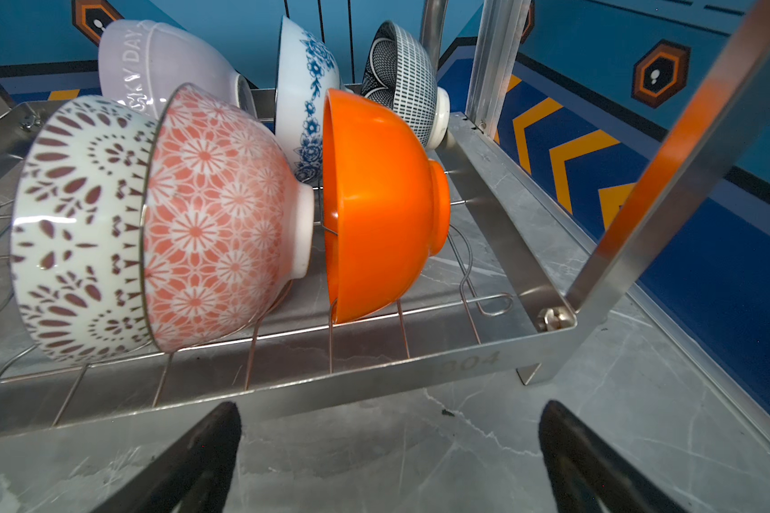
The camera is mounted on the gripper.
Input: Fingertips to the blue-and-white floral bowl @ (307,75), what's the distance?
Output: ~18.7 centimeters
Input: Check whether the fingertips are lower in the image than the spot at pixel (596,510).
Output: no
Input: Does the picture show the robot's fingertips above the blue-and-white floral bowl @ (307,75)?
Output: no
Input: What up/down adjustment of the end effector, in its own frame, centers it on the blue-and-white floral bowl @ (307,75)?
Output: 9.2 centimeters up
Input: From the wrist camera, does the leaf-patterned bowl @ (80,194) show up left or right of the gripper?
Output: left
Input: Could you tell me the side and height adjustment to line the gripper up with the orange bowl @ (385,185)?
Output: 0.3 centimeters left, 5.6 centimeters up
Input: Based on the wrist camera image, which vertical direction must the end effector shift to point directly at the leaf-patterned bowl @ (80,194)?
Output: up
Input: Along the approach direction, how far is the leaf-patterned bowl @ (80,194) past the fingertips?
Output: ~3.4 centimeters
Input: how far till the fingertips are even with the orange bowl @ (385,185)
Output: ~4.9 centimeters
